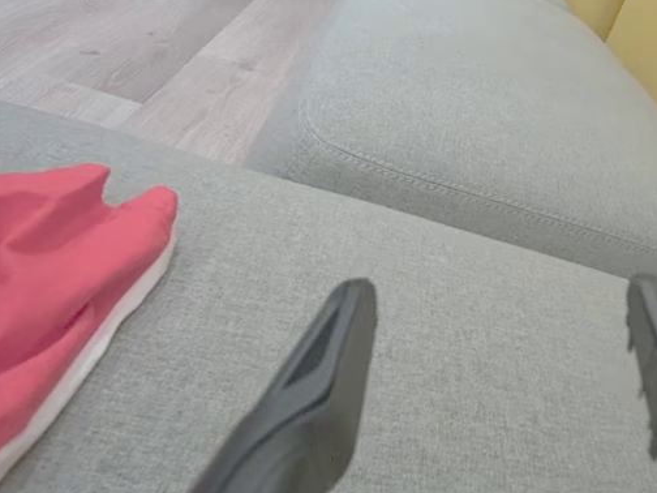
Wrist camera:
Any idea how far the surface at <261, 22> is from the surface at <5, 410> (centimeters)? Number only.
171.9
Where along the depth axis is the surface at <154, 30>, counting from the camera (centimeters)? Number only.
154.2
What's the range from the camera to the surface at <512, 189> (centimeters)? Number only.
54.3
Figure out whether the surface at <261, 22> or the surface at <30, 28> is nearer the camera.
surface at <30, 28>
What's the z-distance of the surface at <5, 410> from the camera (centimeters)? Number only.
20.0
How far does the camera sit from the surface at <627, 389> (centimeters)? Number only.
28.5
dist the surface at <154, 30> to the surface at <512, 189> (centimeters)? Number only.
121.1
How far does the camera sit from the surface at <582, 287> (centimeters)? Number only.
37.2
